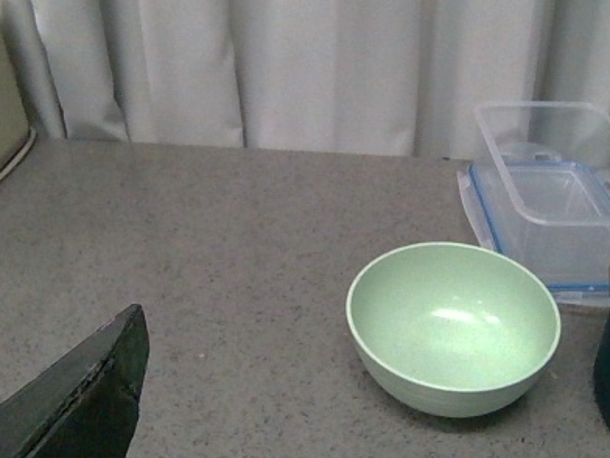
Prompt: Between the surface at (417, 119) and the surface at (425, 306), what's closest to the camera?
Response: the surface at (425, 306)

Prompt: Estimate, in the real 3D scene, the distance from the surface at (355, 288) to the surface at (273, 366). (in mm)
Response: roughly 83 mm

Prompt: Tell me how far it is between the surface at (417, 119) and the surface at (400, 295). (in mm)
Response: roughly 275 mm

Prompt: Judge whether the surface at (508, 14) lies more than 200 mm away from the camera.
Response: yes

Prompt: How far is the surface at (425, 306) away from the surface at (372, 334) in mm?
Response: roughly 53 mm

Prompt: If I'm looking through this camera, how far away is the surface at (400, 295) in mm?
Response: roughly 443 mm

